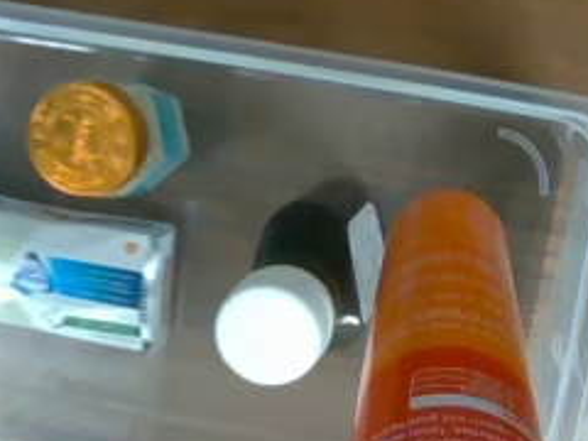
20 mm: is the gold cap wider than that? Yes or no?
yes

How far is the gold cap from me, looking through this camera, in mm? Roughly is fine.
269

